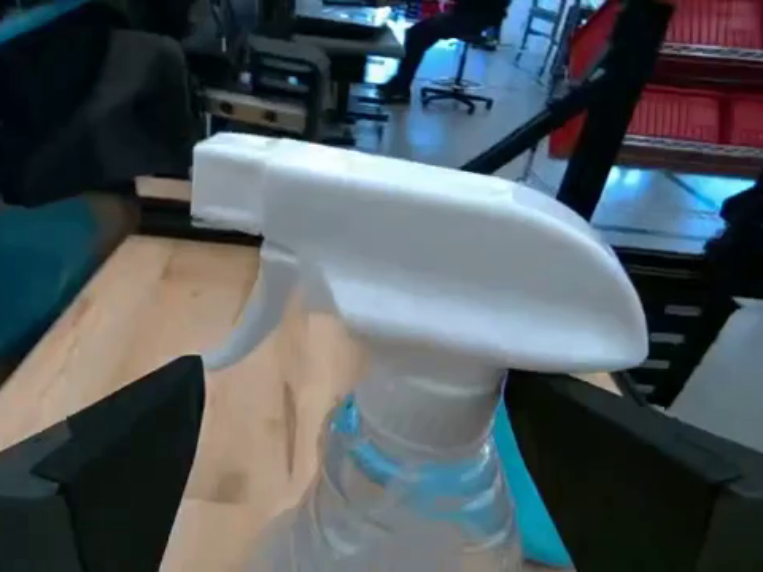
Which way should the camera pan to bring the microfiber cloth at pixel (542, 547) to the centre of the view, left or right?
right
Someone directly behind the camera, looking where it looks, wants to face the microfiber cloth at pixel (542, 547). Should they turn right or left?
right
